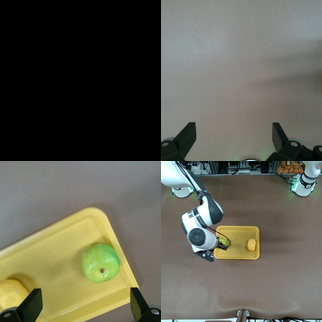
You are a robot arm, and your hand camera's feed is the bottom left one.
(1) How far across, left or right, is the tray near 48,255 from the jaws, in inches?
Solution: Left: 3.8 in
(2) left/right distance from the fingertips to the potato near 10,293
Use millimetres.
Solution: Left: 175 mm
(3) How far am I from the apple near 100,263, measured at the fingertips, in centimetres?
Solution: 14.5 cm
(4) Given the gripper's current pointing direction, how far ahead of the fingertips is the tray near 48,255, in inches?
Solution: 7.4 in
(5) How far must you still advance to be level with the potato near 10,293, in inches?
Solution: 6.0 in
